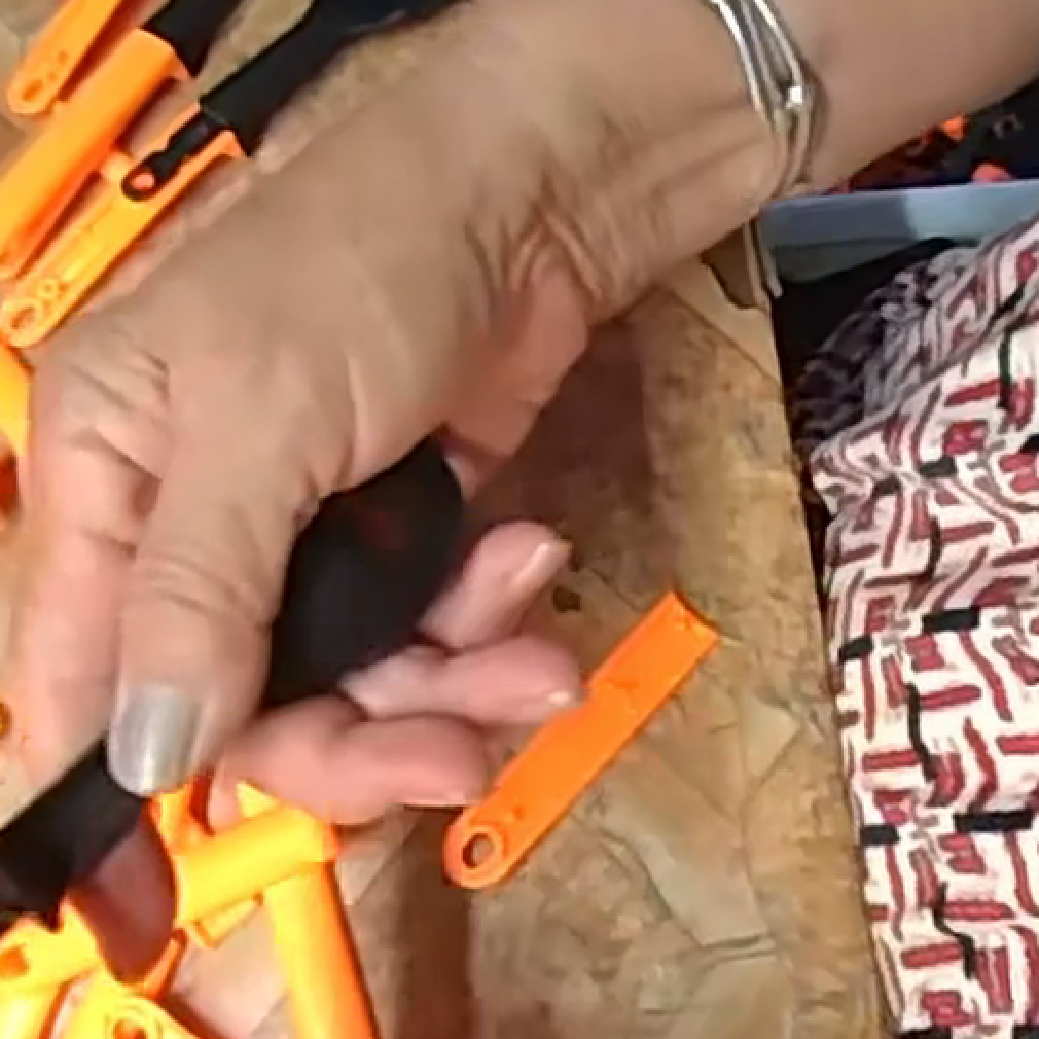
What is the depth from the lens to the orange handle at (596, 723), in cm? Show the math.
Edge pixels: (697, 612), (454, 881)
Actual size parallel to the image plane ≈ 7.8 cm
Size in pixels = sqrt((697 - 454)^2 + (881 - 612)^2) = 363 px
Focal length ≈ 1440 px
Depth = focal length * actual size / size in pixels = 1440 * 7.8 / 363 = 30.9 cm
